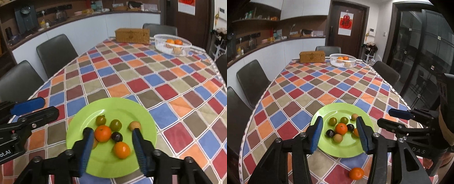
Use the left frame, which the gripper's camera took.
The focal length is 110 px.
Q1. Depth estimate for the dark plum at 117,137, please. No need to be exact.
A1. 0.23 m

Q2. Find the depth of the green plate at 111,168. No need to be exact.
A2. 0.19 m

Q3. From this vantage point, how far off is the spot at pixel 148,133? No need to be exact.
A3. 0.24 m

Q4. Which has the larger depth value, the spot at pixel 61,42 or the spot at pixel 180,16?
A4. The spot at pixel 180,16

